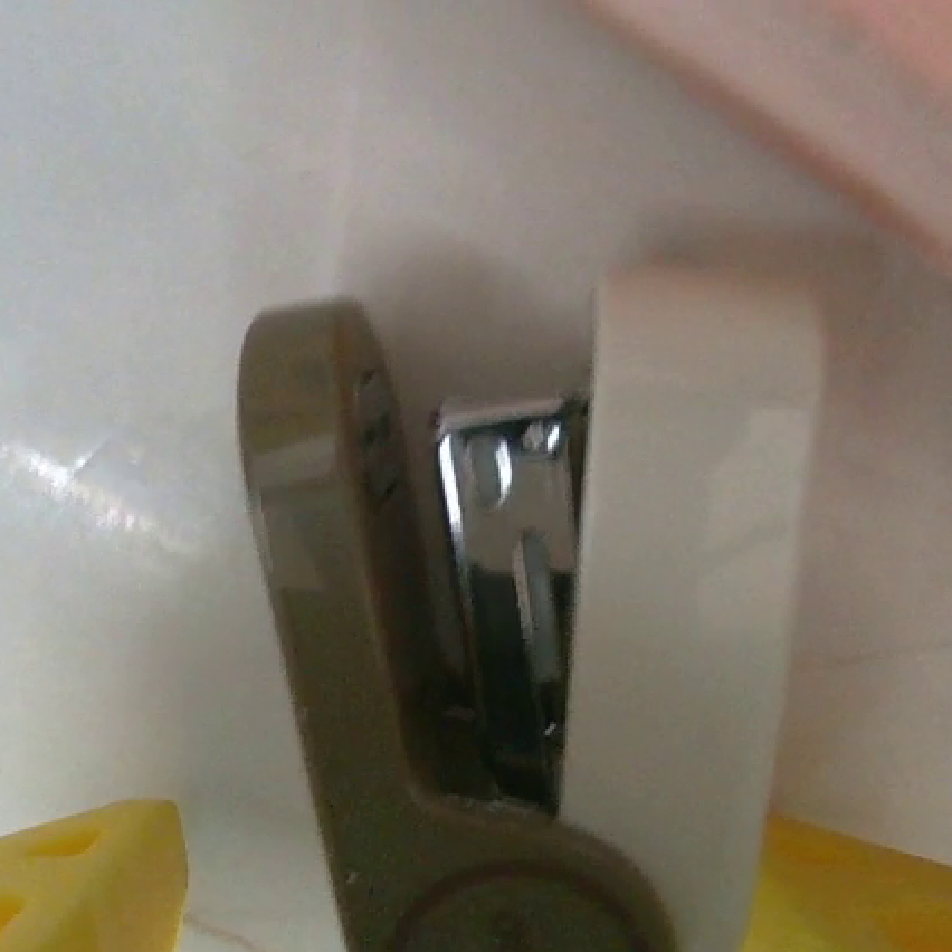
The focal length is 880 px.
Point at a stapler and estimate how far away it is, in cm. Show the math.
Pixel: (573, 821)
Edge pixels: (284, 668), (785, 668)
Size in the image = 785 - 284 = 501 px
Real size ≈ 3.7 cm
Distance from the camera = focal length × real size / size in the image = 880 × 3.7 / 501 = 6.5 cm
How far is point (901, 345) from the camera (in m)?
0.08
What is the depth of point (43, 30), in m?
0.08
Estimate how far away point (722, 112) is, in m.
0.07
